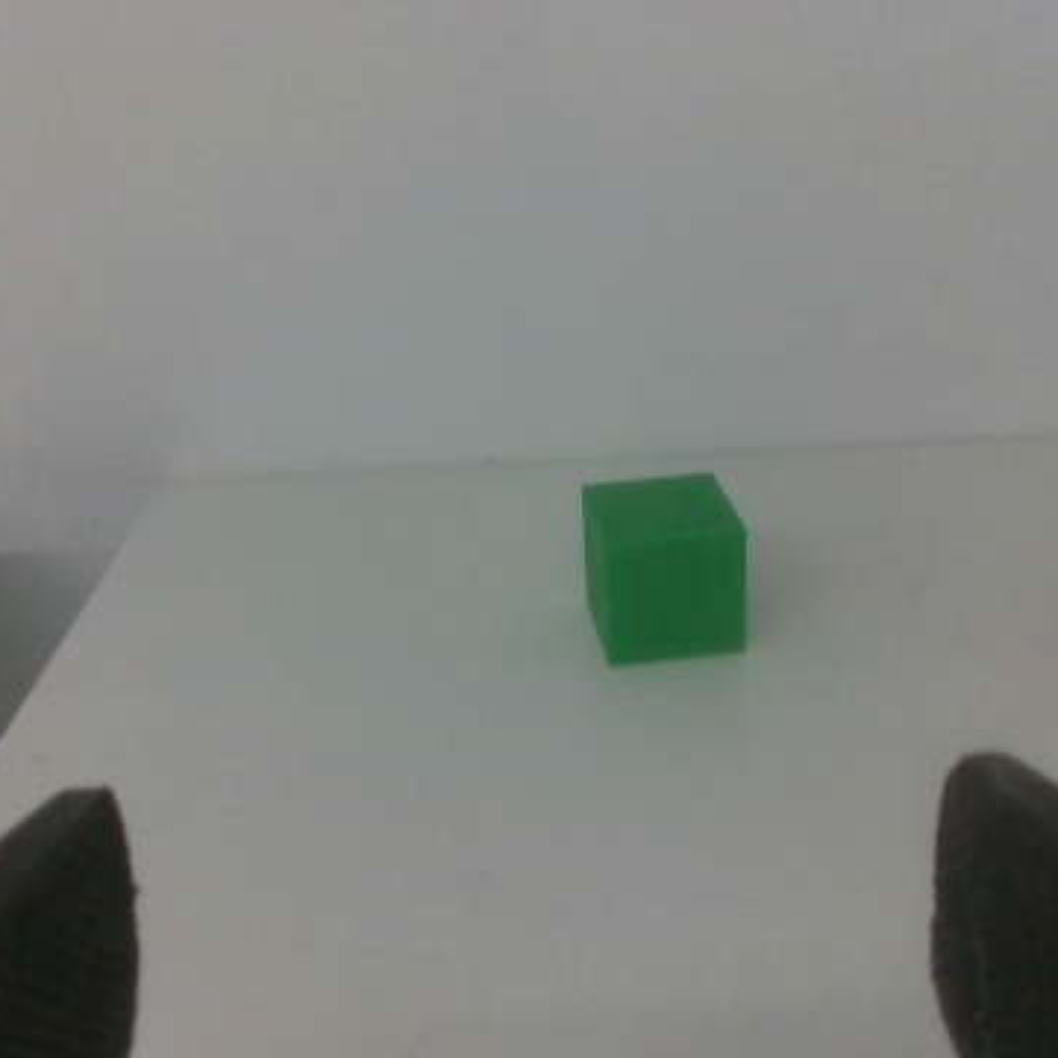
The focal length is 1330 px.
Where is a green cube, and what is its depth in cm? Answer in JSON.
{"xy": [662, 524], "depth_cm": 46.8}
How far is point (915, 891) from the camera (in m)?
0.363
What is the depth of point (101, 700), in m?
0.490
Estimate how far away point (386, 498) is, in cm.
63.7
